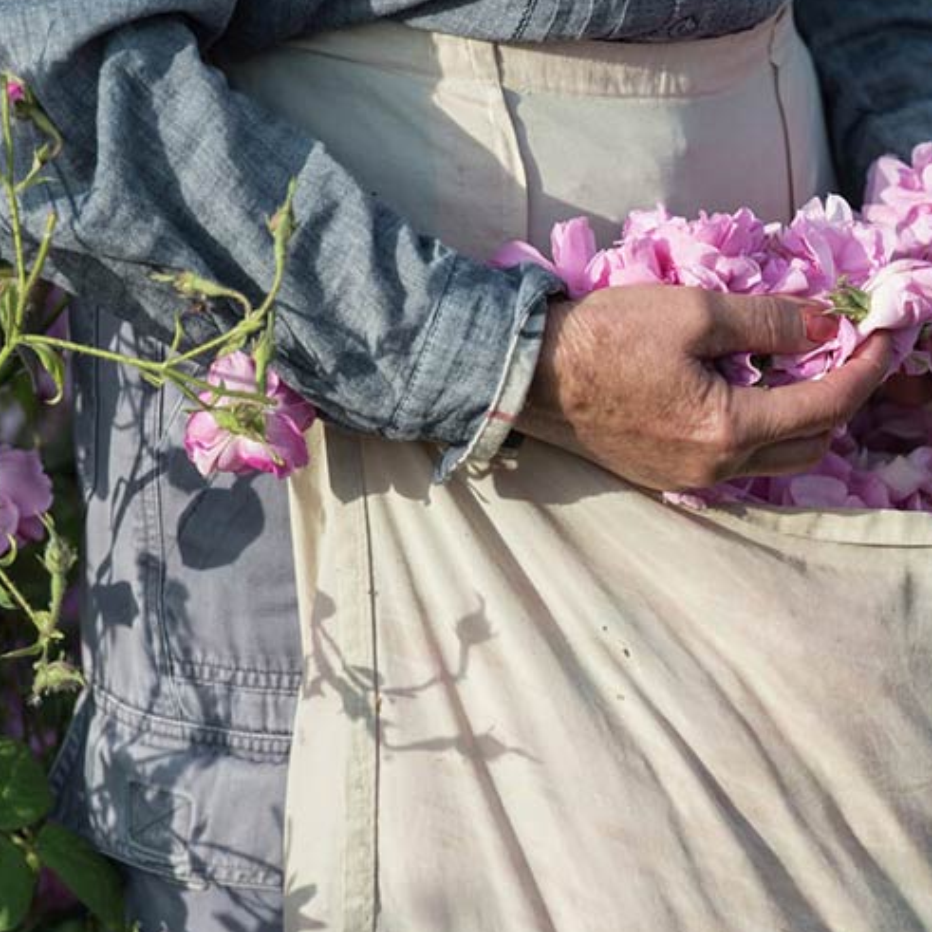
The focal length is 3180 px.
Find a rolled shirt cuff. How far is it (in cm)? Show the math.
Pixel: (477, 361)
Edges: (435, 481), (513, 268)
Size in the image = √((513 - 435)² + (481 - 268)²) = 227 px
Physical size ≈ 9.0 cm
Distance from the camera = focal length × physical size / size in the image = 3180 × 9.0 / 227 = 126.1 cm
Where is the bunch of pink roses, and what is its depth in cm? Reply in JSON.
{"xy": [874, 285], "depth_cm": 132.6}
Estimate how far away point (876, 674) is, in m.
1.334
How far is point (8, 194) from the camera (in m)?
1.234
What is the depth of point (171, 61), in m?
1.264
